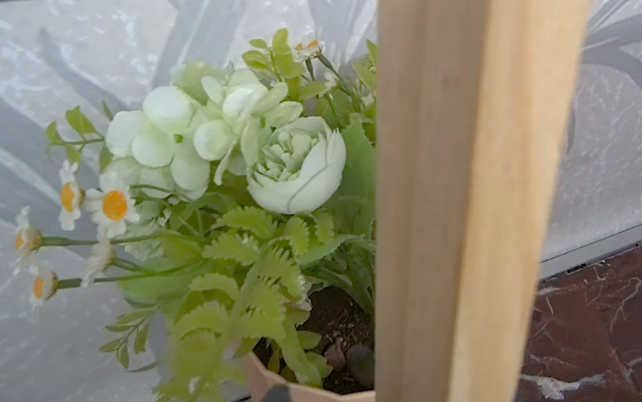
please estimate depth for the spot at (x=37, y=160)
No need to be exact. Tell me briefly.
Close to 0.37 m.
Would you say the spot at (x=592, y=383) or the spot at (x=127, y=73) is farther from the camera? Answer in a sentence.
My answer is the spot at (x=592, y=383).
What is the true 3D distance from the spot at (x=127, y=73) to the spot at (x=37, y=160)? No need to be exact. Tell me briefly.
Just about 0.08 m.
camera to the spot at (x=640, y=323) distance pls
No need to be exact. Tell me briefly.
0.50 m, roughly.
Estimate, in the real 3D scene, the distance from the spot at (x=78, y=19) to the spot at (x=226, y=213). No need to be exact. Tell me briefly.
Around 0.18 m, point to point.
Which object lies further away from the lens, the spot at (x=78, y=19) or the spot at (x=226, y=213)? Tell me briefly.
Looks like the spot at (x=78, y=19).
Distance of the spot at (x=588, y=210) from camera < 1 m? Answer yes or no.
yes
